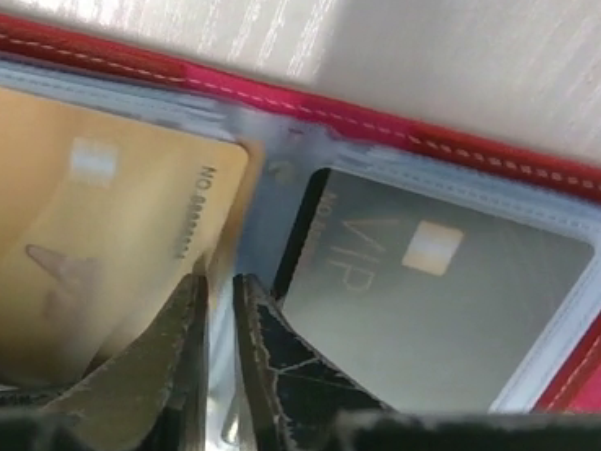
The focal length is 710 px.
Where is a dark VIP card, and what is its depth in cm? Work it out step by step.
Location: (424, 285)
Edges: (284, 261), (536, 339)
Apparent size = √((536 - 284)² + (339 - 261)²) = 264 px
Real size ≈ 5.4 cm
Distance from the camera = focal length × real size / apparent size = 710 × 5.4 / 264 = 14.5 cm
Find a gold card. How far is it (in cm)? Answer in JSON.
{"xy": [88, 189], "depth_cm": 13.6}
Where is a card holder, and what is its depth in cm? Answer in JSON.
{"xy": [347, 139], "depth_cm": 12.9}
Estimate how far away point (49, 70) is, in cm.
12.7
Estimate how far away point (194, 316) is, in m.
0.12
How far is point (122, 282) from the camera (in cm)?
14.9
